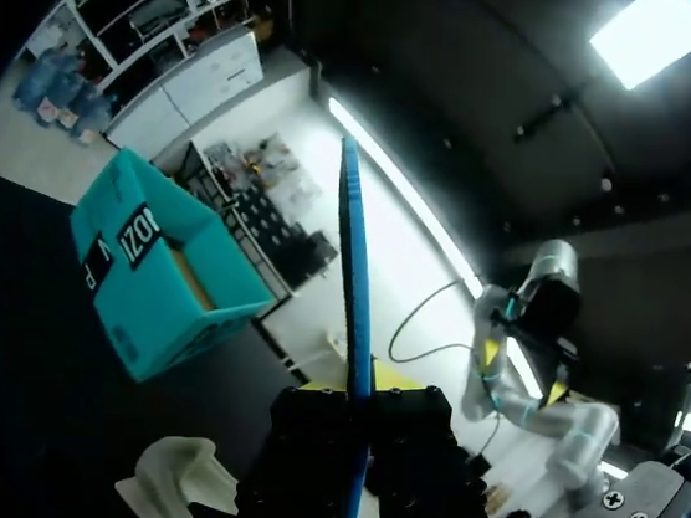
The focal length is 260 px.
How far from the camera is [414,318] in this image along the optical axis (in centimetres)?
312.3

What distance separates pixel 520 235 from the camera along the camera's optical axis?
8.811 feet

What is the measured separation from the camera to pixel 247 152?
320.9 cm

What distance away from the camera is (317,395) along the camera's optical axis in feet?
0.268

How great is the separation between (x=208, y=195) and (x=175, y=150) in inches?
30.44

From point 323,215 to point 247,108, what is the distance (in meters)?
1.771

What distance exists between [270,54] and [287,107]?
918 millimetres

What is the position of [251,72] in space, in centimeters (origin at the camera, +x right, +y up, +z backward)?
(-115.4, 220.3, -239.5)

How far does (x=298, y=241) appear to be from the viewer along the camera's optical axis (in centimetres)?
279.0

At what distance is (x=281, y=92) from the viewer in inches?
117.04

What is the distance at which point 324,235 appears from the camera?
3076 mm

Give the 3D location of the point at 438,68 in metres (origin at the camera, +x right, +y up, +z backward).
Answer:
(0.937, 2.033, -2.121)

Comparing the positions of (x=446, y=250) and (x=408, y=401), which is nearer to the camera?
(x=408, y=401)

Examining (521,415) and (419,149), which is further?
(419,149)

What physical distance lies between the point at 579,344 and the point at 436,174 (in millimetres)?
3270

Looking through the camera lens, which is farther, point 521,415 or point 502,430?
point 502,430

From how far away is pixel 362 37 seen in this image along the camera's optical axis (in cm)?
255.2

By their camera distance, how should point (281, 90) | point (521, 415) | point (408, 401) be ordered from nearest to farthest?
point (408, 401), point (521, 415), point (281, 90)

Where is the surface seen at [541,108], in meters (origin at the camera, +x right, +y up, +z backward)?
(1.595, 1.277, -1.456)

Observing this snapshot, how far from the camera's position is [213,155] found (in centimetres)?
295.7

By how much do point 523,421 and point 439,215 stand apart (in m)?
2.615

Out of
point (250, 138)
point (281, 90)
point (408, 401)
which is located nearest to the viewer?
point (408, 401)

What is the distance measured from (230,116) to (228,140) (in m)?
0.452
